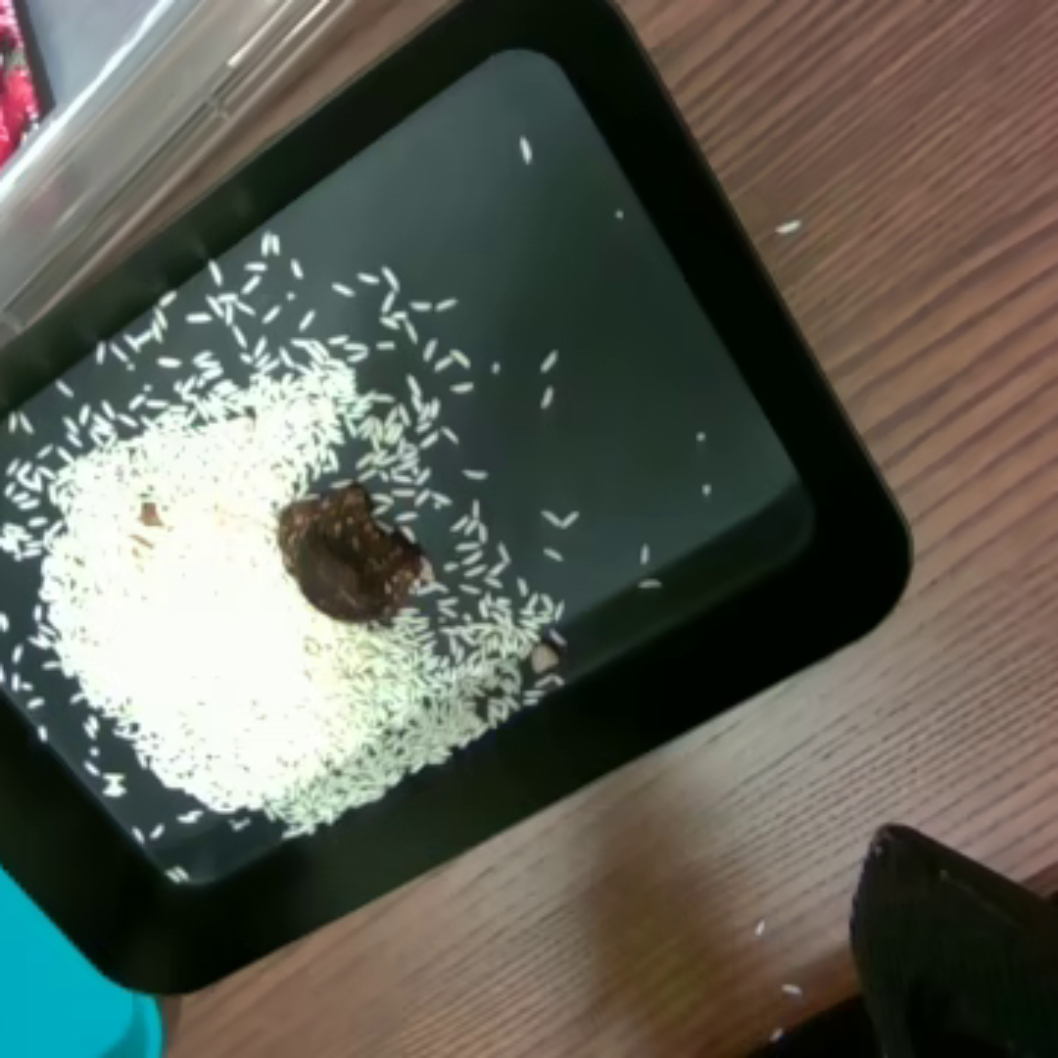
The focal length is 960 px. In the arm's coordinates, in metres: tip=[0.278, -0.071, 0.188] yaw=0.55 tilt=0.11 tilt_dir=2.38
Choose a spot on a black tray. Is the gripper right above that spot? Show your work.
Black tray: pixel (601, 254)
Spot straight below the gripper: (417, 436)
Error right in the image: about 0.049 m
Error up in the image: about 0.052 m
Image right, in the arm's axes = (cos(yaw), sin(yaw)) = (cos(0.55), sin(0.55)) = (0.853, 0.523)
Image up, in the arm's axes = (-sin(yaw), cos(yaw)) = (-0.523, 0.853)
Move = error right * image right + error up * image up = 0.049 * (0.853, 0.523) + 0.052 * (-0.523, 0.853) = (0.015, 0.070) m
Target = tip + move = (0.278, -0.071) + (0.015, 0.070) = (0.293, -0.001) m
Length of the move = sqrt(0.015^2 + 0.070^2) = 0.072 m
Lined up (within 0.02 m)? 0.072 >= 0.02, so no
